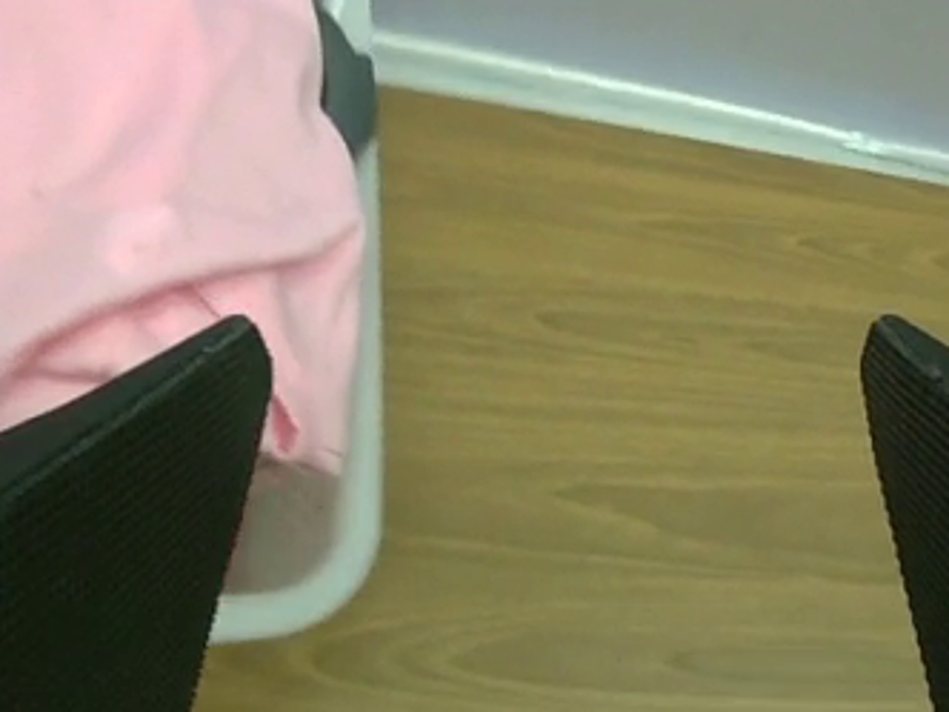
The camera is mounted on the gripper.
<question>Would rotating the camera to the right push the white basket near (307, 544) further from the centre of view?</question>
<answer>Yes</answer>
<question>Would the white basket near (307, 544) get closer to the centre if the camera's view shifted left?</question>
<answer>Yes</answer>
